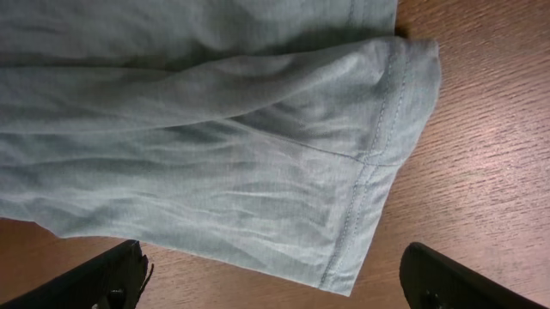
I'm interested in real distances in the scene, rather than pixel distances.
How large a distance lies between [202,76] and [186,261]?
14.0cm

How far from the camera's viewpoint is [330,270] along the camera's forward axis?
0.19m

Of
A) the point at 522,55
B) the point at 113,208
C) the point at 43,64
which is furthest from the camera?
the point at 113,208

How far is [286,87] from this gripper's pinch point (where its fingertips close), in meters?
0.08

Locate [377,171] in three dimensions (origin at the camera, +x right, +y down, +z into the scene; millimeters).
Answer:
(59, 10, 155)

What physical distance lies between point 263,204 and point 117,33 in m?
0.13

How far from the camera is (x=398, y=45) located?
0.13 m

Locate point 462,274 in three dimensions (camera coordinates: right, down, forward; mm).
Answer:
(47, 30, 69)

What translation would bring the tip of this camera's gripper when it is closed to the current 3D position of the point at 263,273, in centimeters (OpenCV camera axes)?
(-0.6, 5.3, 11.0)

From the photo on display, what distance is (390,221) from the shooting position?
0.17 meters

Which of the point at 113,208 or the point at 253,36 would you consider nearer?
the point at 253,36

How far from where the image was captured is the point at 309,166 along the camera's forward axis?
0.16 m

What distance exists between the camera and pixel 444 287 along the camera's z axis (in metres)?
0.07

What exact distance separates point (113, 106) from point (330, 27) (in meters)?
0.13

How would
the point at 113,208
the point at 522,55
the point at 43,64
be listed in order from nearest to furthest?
the point at 522,55
the point at 43,64
the point at 113,208

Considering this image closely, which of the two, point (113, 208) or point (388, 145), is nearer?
point (388, 145)

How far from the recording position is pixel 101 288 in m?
0.07

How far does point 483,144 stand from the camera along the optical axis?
14.7 cm

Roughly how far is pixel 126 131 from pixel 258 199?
0.09 meters

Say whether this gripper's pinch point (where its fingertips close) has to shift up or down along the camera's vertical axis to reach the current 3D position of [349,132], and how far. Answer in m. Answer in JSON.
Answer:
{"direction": "up", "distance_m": 0.046}

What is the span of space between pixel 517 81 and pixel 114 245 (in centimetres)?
27.5

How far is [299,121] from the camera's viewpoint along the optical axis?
152 millimetres

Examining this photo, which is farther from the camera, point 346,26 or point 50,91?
point 50,91

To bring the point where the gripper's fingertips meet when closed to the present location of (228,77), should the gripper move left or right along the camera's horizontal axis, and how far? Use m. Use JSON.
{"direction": "left", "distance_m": 0.023}

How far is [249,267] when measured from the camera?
0.651 ft

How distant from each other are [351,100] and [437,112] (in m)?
0.04

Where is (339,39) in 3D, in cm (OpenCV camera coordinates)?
(3.2, -5.6, 13.5)
